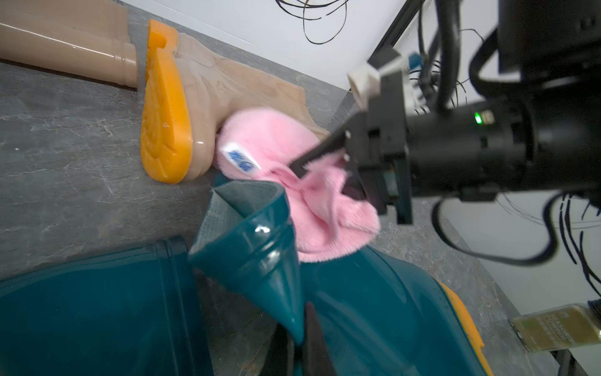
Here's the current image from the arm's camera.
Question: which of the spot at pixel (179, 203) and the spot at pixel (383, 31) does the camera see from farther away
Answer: The spot at pixel (383, 31)

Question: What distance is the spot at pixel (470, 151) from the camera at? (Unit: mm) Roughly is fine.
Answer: Roughly 117 mm

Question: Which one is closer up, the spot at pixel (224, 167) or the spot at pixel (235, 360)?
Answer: The spot at pixel (235, 360)

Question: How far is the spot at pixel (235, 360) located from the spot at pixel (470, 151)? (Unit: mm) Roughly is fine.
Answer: Roughly 196 mm

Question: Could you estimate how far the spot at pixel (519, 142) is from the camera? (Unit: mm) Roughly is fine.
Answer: Roughly 110 mm

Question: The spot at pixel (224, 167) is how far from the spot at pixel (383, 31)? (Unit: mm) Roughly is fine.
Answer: Roughly 668 mm

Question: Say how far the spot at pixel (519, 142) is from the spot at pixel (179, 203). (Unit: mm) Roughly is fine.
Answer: Roughly 245 mm

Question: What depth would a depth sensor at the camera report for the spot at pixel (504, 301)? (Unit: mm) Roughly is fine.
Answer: Roughly 371 mm

